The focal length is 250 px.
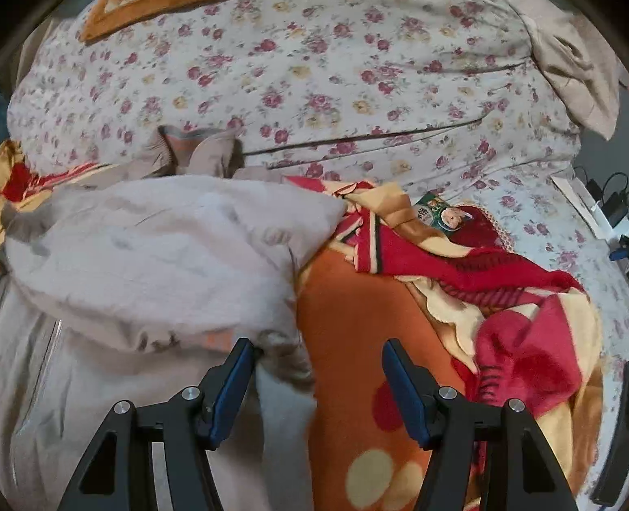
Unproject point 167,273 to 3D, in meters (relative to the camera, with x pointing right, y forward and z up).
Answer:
(-0.089, 0.134, -0.009)

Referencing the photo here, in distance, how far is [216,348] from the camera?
11.6cm

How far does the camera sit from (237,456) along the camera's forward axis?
83 millimetres

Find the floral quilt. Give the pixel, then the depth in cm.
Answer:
(332, 81), 28.9 cm

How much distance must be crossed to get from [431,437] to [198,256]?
0.155m

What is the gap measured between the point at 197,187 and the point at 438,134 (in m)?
0.319

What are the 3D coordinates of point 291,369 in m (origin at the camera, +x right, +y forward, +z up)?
(-0.011, 0.115, -0.057)

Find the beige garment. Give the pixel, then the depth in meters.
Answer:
(150, 252), 0.144 meters

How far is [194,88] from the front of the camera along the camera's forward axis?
0.281 meters

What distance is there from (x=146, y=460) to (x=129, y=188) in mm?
256

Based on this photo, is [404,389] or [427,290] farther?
[427,290]

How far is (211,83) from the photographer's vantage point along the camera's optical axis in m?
0.281

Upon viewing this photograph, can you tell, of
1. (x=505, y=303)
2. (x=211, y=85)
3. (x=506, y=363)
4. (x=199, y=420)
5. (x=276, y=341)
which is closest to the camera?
(x=199, y=420)

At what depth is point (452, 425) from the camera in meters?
0.052

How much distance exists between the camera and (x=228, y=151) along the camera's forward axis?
0.271 metres

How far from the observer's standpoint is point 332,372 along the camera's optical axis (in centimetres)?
15.4

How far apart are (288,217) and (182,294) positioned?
111mm

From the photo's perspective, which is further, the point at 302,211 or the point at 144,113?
the point at 144,113

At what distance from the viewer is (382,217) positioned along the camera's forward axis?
27.0cm
